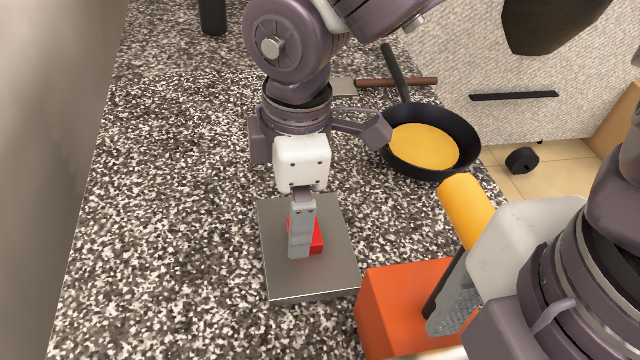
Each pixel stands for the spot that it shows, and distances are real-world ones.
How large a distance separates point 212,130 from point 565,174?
1950 millimetres

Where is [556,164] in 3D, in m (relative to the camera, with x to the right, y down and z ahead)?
(1.209, -0.079, 2.103)

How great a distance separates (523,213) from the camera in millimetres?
177

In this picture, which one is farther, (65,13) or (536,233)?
(65,13)

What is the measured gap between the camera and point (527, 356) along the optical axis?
0.145 meters

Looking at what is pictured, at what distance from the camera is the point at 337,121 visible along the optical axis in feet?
1.278

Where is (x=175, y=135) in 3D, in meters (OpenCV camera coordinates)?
(-0.244, -0.075, 0.696)

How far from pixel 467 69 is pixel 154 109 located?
136.3 centimetres

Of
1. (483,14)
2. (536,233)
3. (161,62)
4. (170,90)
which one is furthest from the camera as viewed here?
(483,14)

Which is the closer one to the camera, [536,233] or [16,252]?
[536,233]

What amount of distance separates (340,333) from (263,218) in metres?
0.184

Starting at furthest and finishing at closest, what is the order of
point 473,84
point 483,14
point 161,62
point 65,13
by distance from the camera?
1. point 473,84
2. point 483,14
3. point 65,13
4. point 161,62

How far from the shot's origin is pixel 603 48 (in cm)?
177.0

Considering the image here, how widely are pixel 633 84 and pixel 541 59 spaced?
58.8 cm

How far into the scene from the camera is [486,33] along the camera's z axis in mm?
1591

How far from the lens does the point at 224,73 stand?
2.745ft

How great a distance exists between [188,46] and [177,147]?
0.328 meters

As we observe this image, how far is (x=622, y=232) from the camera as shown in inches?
4.78

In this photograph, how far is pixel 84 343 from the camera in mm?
451

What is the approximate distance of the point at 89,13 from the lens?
154.6 centimetres

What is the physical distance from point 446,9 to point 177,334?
142.6 cm

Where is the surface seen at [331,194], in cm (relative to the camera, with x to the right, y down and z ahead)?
(1.7, 2.2, 61.1)
